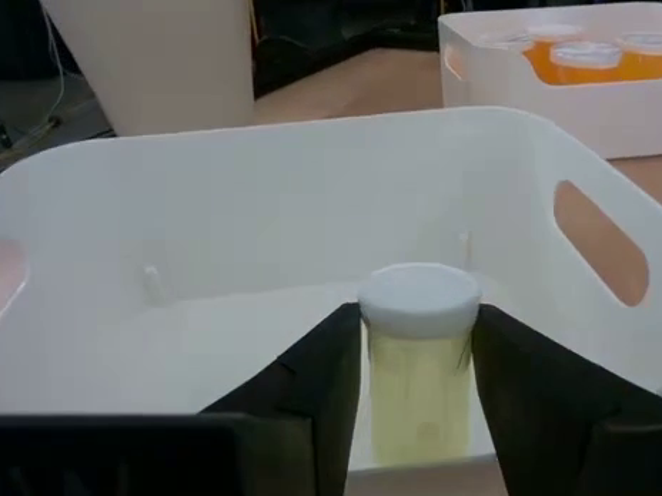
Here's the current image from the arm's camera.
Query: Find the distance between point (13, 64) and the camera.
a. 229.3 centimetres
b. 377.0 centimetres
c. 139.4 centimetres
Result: b. 377.0 centimetres
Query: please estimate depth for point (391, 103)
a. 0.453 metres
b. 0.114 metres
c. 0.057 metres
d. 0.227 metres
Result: a. 0.453 metres
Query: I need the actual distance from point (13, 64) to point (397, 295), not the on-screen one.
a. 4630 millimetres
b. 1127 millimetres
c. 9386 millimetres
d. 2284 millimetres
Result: a. 4630 millimetres
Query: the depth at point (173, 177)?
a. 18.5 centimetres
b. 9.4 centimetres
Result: a. 18.5 centimetres
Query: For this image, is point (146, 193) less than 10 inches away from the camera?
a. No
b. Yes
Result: b. Yes
